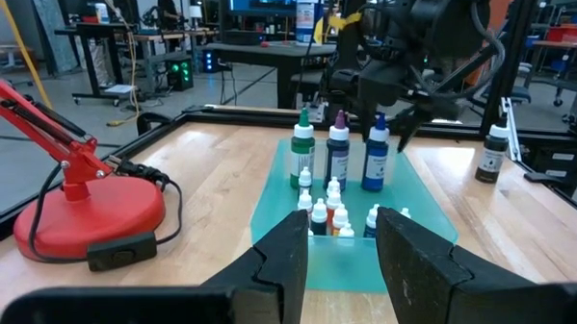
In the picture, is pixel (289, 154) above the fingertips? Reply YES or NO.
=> YES
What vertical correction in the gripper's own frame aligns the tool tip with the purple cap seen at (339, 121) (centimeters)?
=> 4.1 down
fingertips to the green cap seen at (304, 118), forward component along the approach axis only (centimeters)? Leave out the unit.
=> 34.1
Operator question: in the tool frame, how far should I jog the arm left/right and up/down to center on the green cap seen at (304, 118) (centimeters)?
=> 2.0 left / 3.9 down
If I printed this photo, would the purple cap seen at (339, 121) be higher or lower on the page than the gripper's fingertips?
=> higher
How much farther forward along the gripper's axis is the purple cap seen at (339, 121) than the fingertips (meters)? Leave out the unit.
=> 0.335
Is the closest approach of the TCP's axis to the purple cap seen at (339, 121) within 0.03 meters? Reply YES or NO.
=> NO
